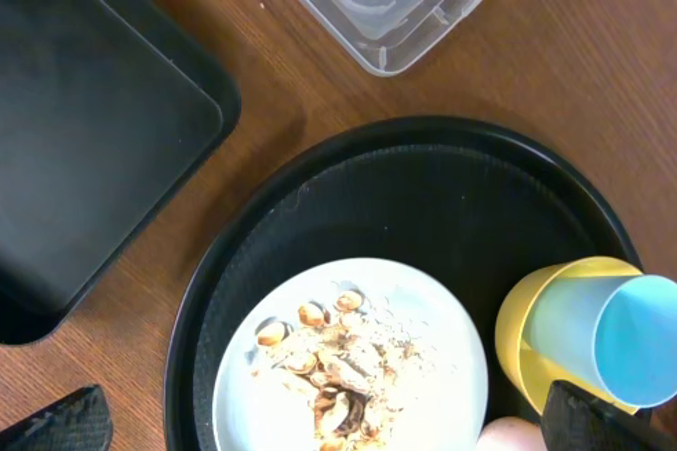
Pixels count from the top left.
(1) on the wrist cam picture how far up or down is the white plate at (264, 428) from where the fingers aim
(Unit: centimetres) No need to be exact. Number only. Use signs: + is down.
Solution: +16
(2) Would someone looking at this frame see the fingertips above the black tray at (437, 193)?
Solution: no
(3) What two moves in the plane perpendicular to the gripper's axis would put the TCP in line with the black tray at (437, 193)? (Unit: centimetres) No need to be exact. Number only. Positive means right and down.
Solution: +8, +3
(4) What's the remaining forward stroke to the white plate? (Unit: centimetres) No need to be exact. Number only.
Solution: 14
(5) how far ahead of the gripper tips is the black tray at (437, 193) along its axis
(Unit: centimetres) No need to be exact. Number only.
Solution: 23
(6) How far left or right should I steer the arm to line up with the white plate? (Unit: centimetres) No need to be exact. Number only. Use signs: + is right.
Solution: -4
